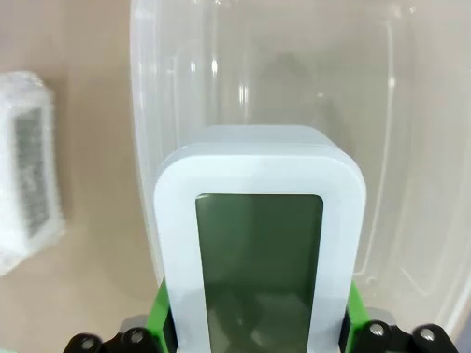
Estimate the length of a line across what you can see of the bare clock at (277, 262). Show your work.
Actual size: about 6.0 cm
Endpoints: (163, 262), (353, 262)
Size in the image = 353 - 163 = 190 px
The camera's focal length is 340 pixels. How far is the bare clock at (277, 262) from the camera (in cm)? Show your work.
Distance from the camera = focal length * actual size / size in the image = 340 * 6.0 / 190 = 10.7 cm
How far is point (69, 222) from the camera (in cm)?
31.2
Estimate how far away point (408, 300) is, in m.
0.297
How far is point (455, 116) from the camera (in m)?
0.233
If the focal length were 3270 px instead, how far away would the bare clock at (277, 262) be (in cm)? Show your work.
Distance from the camera = focal length * actual size / size in the image = 3270 * 6.0 / 190 = 103.3 cm
